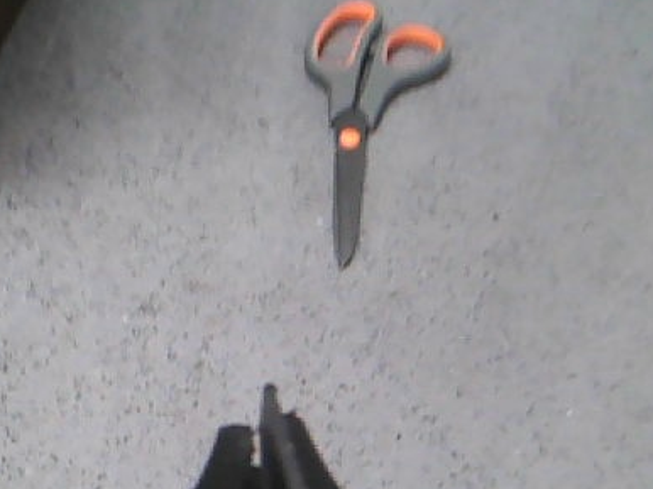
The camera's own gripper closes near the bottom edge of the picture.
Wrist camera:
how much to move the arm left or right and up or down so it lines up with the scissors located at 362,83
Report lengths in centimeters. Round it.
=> 5 centimetres right; 0 centimetres up
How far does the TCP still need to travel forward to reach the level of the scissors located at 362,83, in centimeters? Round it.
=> 35 centimetres
